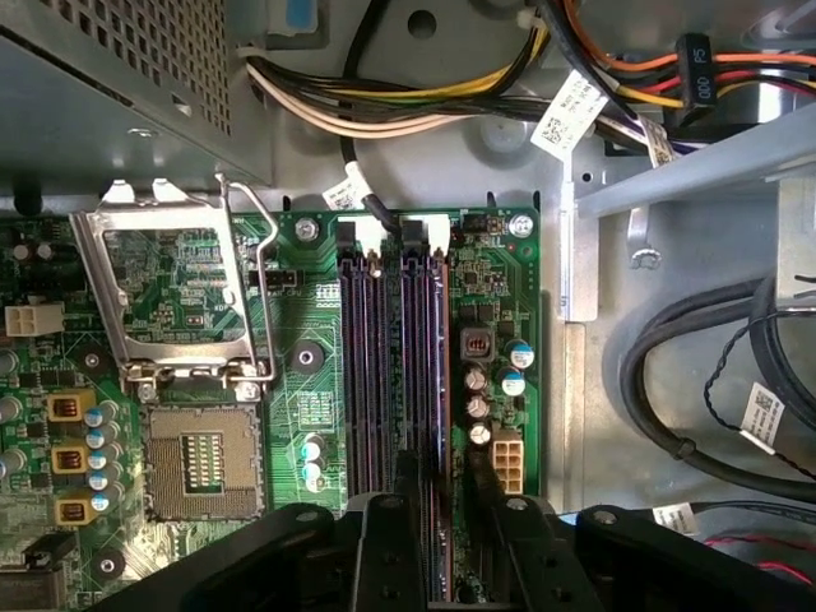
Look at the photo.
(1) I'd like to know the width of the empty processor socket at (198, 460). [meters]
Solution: The empty processor socket at (198, 460) has a width of 0.040m.
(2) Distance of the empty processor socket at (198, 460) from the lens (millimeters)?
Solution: The z-distance from the camera to the empty processor socket at (198, 460) is 177mm.
